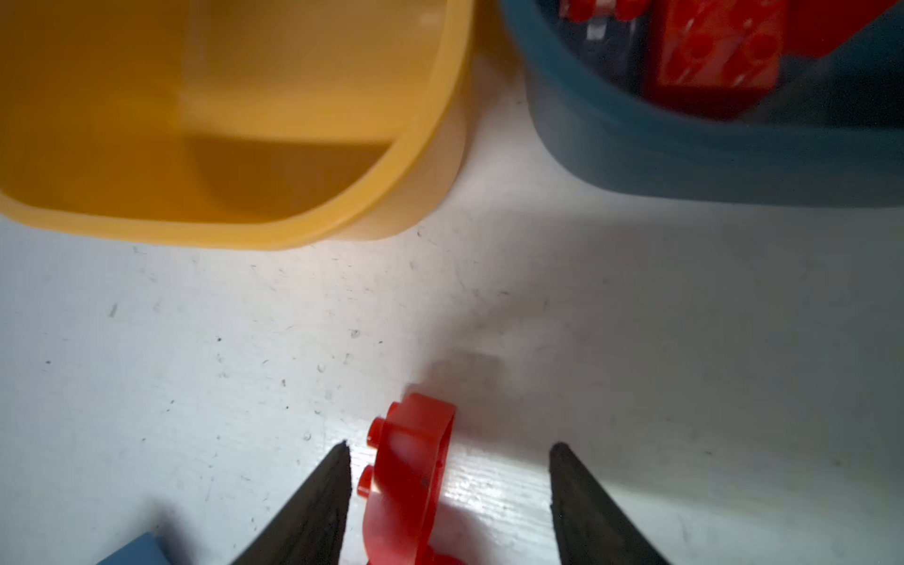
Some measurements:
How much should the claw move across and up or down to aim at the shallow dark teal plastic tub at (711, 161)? right by 0.048 m; up by 0.079 m
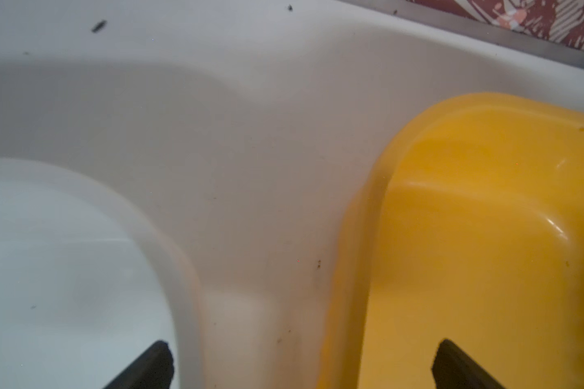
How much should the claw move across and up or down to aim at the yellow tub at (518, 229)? right by 0.121 m; up by 0.005 m
